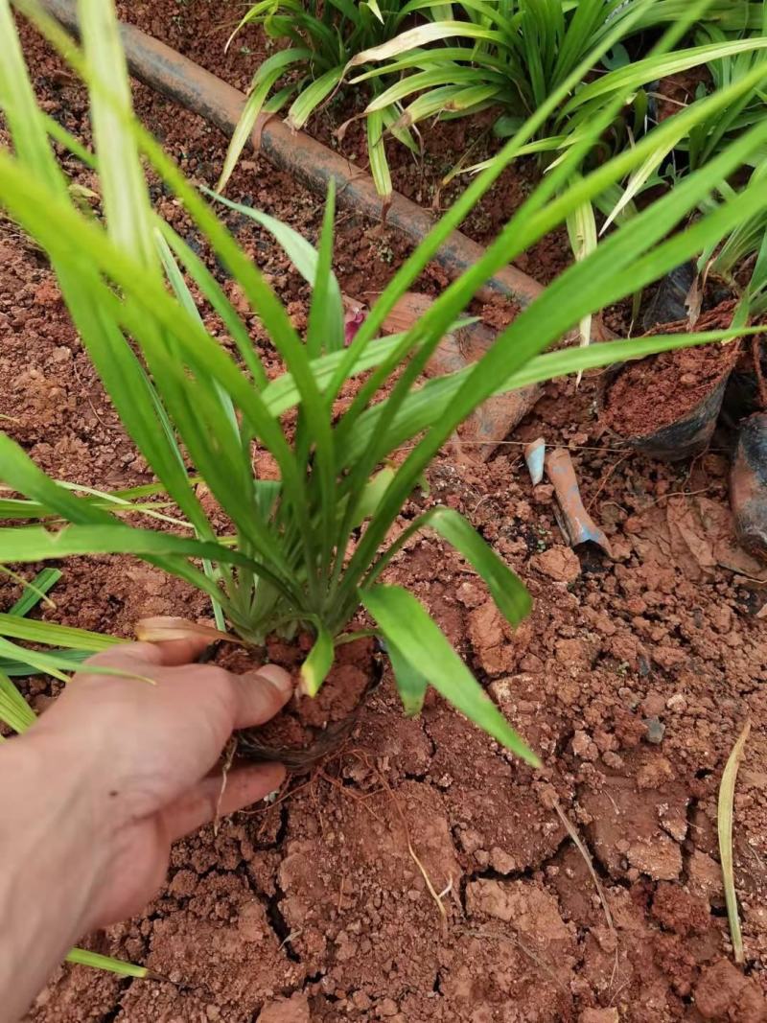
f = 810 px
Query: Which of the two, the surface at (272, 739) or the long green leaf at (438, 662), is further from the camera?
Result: The surface at (272, 739)
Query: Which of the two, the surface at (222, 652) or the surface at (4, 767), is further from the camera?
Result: The surface at (222, 652)
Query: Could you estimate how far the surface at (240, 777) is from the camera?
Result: Around 43.6 centimeters
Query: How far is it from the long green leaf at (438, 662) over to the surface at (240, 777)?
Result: Around 18.7 centimeters
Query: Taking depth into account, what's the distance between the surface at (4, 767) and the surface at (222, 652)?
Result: Around 13.7 centimeters
